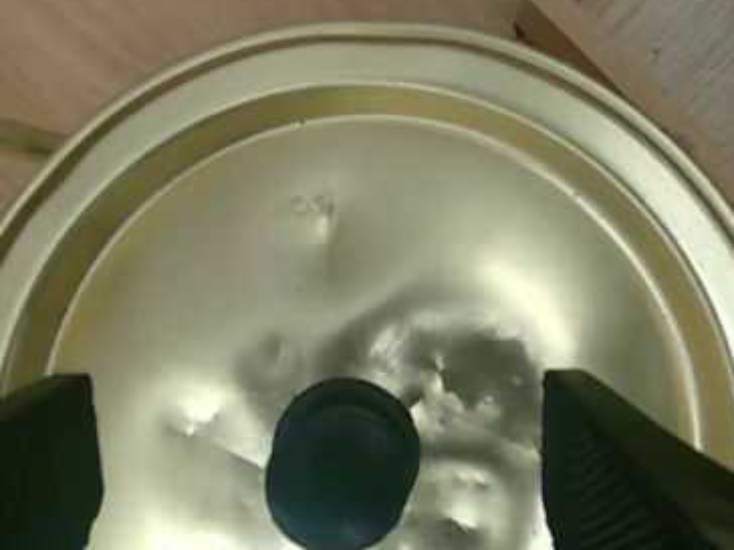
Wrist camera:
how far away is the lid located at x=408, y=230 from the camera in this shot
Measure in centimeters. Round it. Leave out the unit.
16
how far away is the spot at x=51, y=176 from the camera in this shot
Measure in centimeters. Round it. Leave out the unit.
16
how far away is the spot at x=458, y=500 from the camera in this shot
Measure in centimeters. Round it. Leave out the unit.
15
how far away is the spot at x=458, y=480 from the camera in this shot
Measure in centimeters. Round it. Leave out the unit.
15
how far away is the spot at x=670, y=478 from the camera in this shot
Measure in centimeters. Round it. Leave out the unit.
8
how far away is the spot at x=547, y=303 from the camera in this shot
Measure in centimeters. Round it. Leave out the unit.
15
